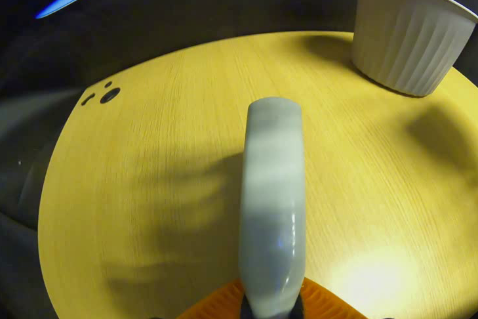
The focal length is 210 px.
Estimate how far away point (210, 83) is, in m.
0.279
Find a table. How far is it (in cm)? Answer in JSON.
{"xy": [145, 158], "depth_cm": 22.6}
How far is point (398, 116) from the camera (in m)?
0.238
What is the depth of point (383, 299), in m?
0.147
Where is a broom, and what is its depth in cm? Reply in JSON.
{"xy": [273, 204], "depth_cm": 10.0}
